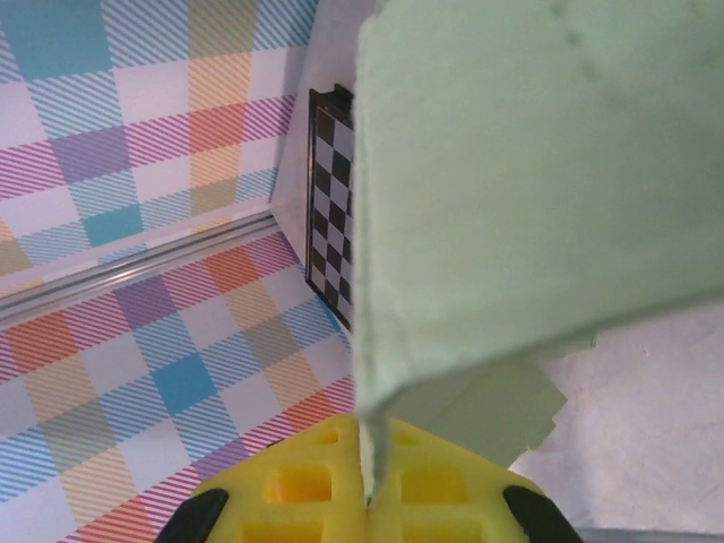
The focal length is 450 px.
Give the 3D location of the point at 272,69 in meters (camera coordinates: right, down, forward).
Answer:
(-0.121, -0.291, 0.633)

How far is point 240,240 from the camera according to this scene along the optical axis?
954 millimetres

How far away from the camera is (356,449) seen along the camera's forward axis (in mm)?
76

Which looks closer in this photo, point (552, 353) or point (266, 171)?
point (552, 353)

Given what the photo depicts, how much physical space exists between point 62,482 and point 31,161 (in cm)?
48.3

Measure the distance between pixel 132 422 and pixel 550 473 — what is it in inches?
25.48

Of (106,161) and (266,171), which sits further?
(266,171)

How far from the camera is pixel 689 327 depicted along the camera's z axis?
34.1 cm

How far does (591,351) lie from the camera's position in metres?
0.42

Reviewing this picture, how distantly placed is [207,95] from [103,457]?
588 millimetres

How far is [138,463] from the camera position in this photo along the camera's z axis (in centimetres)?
72.0

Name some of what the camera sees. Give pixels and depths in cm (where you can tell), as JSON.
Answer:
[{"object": "checkerboard", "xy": [334, 204], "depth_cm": 63.2}, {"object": "box", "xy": [532, 170]}]

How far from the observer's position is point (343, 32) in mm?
545

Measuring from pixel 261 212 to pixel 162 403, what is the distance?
429 millimetres

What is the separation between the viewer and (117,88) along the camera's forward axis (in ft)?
1.74

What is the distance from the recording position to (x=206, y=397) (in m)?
0.80

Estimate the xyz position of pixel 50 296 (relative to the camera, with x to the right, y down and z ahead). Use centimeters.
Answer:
(-53.5, 4.2, 76.9)

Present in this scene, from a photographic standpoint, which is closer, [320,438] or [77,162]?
[320,438]
